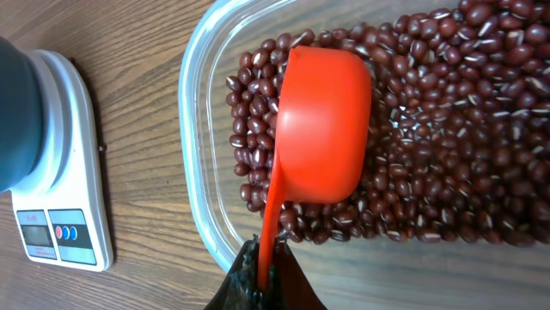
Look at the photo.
### How far away from the viewer does pixel (363, 55) sit?
(A) 68 millimetres
(B) 111 millimetres
(B)

### Compute the depth of pixel (127, 15) in camera coordinates.
(A) 241 millimetres
(B) 402 millimetres
(C) 144 millimetres
(A)

### checking depth order, pixel (44, 260) or pixel (37, 138) nearer the camera?
(A) pixel (44, 260)
(B) pixel (37, 138)
(B)

### Tell me the distance between pixel (363, 55) and pixel (485, 111).
(A) 28 millimetres
(B) 49 millimetres
(C) 16 millimetres
(D) 86 millimetres
(B)

